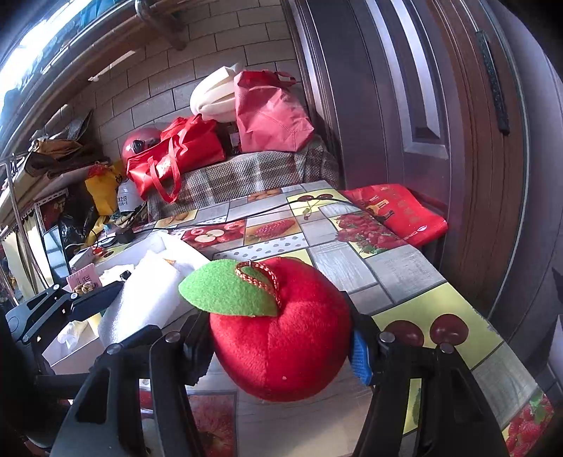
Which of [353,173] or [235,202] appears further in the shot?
[353,173]

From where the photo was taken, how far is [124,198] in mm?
812

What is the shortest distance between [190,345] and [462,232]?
1.843 feet

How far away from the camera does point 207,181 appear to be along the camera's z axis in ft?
2.40

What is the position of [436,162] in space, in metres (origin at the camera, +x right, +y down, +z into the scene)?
(0.410, -0.197, 0.430)

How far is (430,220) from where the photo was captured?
0.47m

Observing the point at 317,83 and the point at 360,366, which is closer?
the point at 360,366

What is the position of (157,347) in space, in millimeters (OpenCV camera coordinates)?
(-47, 42, 66)

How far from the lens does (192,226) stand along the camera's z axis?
1.749 feet

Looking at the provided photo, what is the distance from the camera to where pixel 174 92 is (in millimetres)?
843

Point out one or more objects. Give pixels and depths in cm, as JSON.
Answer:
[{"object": "plush apple", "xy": [282, 338], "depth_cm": 7.2}]

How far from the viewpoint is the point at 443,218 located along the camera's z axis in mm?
449

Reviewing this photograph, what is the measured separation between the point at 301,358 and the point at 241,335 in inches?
0.94

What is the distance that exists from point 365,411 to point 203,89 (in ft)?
3.09

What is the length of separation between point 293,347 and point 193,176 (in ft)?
2.52

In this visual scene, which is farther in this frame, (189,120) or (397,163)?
(189,120)

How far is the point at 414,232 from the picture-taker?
18.66 inches

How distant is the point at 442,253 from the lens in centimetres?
47.1
